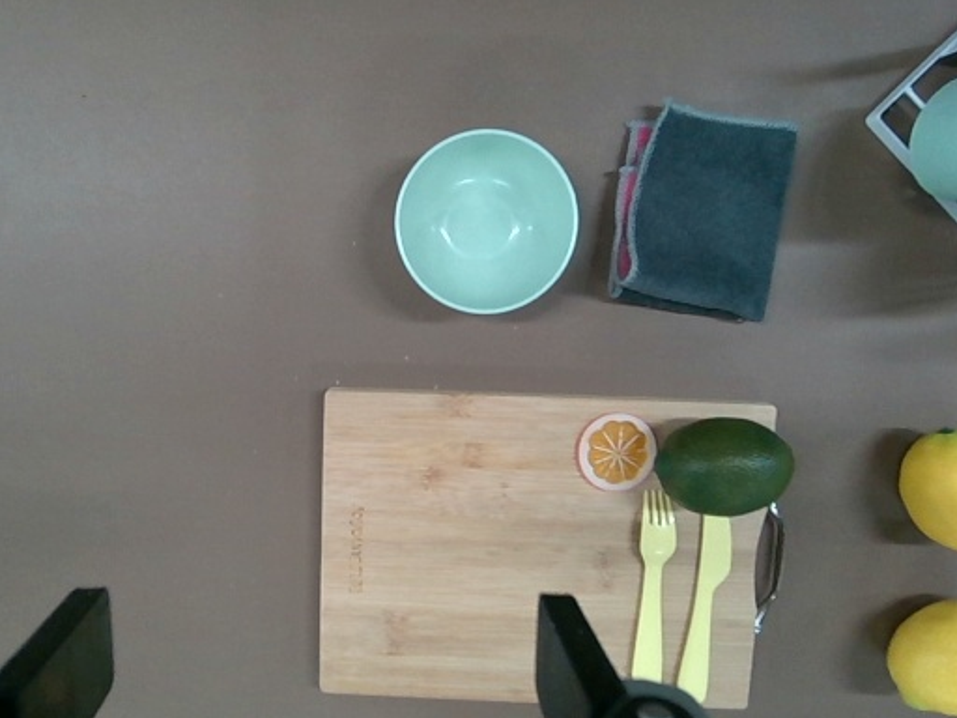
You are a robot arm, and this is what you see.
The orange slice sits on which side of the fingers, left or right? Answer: Right.
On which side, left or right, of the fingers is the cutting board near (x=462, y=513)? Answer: Right.
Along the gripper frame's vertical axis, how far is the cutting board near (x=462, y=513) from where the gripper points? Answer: Down by 10.6 cm.
